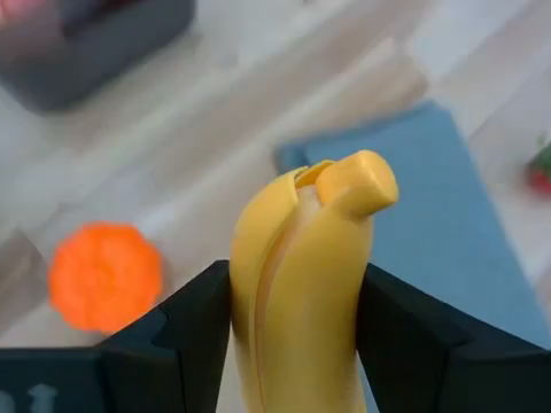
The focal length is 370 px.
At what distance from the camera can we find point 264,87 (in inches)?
9.39

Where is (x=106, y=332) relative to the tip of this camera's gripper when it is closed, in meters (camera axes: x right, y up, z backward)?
(-0.079, -0.037, -0.052)

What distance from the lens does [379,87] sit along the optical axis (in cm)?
25.6

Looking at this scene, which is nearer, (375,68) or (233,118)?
(233,118)

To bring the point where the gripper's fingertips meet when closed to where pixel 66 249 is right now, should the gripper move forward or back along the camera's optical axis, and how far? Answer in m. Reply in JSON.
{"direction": "forward", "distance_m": 0.052}

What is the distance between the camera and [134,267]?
0.163 metres

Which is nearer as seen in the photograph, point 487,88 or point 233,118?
point 233,118

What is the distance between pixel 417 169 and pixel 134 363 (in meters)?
0.217

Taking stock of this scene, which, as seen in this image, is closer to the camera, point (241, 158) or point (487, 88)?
point (241, 158)

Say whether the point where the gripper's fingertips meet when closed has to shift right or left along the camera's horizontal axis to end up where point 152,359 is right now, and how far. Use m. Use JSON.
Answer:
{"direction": "left", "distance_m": 0.020}

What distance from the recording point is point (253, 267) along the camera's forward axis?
0.085m

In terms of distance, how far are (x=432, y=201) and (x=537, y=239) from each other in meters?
0.085

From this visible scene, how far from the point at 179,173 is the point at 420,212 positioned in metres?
0.144

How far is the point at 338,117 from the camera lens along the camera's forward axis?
0.801 feet

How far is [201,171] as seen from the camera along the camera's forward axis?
21.8 cm

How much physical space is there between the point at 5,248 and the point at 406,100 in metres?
0.260

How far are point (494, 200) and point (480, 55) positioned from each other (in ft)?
0.358

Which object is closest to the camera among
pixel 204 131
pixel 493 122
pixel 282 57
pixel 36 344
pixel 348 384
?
pixel 348 384

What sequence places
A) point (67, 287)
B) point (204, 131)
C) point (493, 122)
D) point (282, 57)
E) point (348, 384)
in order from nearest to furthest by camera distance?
point (348, 384) → point (67, 287) → point (204, 131) → point (282, 57) → point (493, 122)

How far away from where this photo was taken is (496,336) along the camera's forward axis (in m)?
0.063

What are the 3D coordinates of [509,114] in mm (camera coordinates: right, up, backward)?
(164, 65, -271)

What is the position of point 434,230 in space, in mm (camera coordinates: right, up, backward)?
(93, -14, -225)

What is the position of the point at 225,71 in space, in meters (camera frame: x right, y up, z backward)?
(-0.032, 0.086, -0.236)

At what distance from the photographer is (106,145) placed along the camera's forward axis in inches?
8.26

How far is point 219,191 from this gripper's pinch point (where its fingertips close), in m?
0.117

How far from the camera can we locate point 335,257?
0.268 feet
